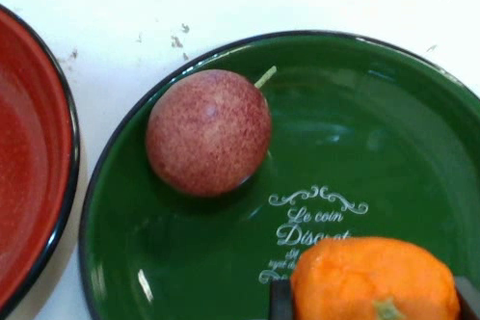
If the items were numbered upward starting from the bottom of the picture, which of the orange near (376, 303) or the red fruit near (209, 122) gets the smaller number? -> the orange
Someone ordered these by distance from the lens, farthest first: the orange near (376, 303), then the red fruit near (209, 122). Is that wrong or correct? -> wrong
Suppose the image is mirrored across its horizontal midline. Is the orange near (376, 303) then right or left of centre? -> right
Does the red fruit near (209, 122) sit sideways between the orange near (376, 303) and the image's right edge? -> no
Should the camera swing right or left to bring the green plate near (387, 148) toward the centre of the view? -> right
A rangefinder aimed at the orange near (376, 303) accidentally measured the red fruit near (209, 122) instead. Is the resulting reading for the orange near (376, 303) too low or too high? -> too high
